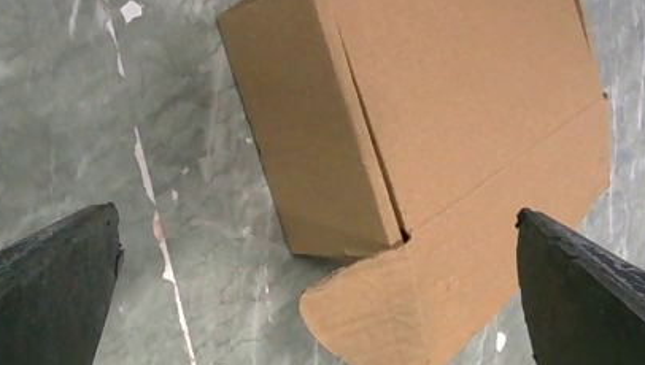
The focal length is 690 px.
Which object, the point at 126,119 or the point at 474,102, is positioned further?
the point at 474,102

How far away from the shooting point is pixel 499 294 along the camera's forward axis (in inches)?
10.30

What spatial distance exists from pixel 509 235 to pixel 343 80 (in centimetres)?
10.2

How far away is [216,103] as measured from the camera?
0.785ft

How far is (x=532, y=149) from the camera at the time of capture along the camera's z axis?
0.281m

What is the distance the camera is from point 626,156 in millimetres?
484

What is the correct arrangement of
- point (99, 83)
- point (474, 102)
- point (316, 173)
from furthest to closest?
point (474, 102) → point (316, 173) → point (99, 83)

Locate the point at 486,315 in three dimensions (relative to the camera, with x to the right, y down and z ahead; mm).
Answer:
(61, 49, 256)

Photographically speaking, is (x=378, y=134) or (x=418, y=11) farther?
(x=418, y=11)

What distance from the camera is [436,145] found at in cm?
23.6

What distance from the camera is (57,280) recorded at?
0.394 ft

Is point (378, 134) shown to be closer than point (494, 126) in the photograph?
Yes

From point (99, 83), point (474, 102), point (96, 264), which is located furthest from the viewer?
point (474, 102)

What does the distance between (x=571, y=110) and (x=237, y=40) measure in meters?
0.162

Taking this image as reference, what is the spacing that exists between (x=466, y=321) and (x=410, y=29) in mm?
105

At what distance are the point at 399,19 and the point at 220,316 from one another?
0.117m

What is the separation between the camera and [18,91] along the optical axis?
19.3 cm

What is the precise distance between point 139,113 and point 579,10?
0.733 ft

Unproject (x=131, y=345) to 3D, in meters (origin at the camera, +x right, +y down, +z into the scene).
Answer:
(-0.058, 0.049, 0.212)

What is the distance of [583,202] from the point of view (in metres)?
0.322

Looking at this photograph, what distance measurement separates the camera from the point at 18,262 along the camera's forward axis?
10.9 centimetres

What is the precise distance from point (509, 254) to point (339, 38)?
0.115 metres

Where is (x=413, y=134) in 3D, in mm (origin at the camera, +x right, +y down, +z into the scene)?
(31, -16, 227)
